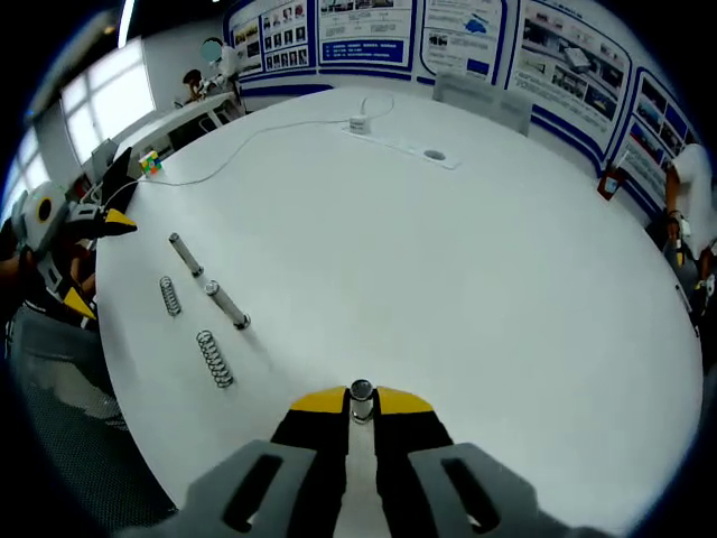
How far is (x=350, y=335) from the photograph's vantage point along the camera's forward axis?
185mm

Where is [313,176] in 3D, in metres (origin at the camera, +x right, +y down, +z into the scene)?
(-0.074, -0.149, 0.323)

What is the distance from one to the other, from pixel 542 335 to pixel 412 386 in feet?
0.478

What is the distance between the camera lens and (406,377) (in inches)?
6.51

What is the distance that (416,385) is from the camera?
6.36 inches

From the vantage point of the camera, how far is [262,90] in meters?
2.623

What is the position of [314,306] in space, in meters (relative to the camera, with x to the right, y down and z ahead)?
(-0.042, 0.026, 0.199)

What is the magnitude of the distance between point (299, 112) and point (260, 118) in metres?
0.131

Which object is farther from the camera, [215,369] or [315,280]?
[315,280]

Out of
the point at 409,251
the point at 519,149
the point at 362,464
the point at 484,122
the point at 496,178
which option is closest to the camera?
the point at 362,464

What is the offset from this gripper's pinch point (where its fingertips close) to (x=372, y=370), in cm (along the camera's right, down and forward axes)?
(0.3, 0.9, 4.3)

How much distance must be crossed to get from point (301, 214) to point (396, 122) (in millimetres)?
410

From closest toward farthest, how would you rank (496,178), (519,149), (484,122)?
1. (496,178)
2. (519,149)
3. (484,122)

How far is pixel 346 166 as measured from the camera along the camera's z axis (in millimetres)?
342

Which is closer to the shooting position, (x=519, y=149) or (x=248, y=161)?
(x=248, y=161)

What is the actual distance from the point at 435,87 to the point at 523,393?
106.3 cm

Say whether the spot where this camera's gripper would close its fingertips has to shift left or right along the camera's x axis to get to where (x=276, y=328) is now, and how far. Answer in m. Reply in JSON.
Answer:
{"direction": "left", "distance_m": 0.077}

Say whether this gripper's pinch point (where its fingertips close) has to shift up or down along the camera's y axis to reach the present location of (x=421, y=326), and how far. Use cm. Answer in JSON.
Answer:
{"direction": "up", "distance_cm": 2.0}

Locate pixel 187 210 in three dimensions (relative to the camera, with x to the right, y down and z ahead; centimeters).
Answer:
(-27.9, -10.6, 28.9)

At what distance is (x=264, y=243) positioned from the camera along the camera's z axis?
243 millimetres

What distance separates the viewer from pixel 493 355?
0.173 meters

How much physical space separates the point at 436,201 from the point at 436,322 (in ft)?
0.573

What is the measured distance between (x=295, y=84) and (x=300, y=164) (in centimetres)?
317.3

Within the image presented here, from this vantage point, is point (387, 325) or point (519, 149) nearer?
point (387, 325)

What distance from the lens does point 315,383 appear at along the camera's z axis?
0.161 metres

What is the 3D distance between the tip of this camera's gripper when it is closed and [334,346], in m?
0.060

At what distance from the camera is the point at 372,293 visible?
208mm
